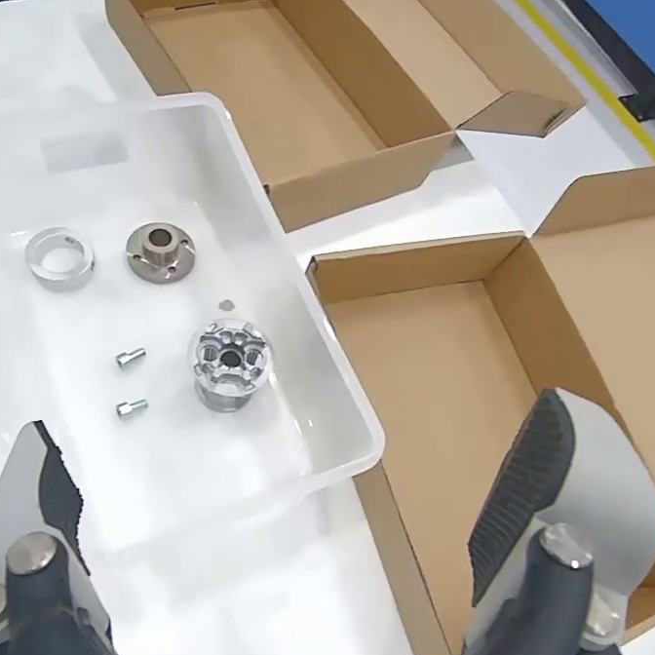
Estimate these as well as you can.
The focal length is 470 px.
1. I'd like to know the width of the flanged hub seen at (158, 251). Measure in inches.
approximately 2.2 in
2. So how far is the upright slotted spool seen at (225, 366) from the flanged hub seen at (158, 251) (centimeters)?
approximately 12.7 cm
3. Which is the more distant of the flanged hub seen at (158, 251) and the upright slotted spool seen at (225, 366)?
the flanged hub
